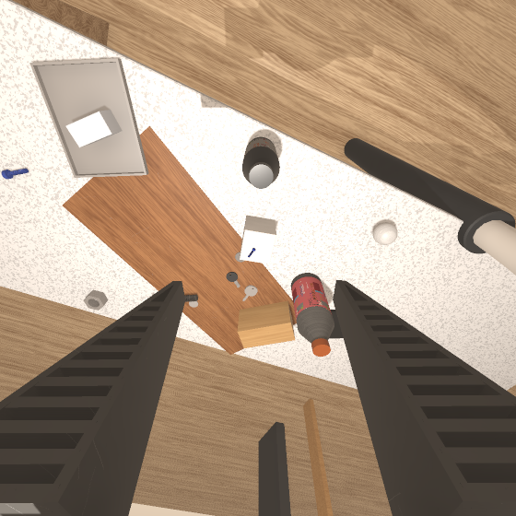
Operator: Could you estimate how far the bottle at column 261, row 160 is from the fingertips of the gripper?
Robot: 26.2 cm
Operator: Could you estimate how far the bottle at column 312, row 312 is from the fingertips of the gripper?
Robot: 38.2 cm
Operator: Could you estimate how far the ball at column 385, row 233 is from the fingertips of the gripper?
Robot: 44.1 cm
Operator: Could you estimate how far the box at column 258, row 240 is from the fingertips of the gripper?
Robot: 35.2 cm
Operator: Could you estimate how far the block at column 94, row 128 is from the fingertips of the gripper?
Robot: 42.5 cm
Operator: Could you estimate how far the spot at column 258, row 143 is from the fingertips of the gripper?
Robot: 32.6 cm
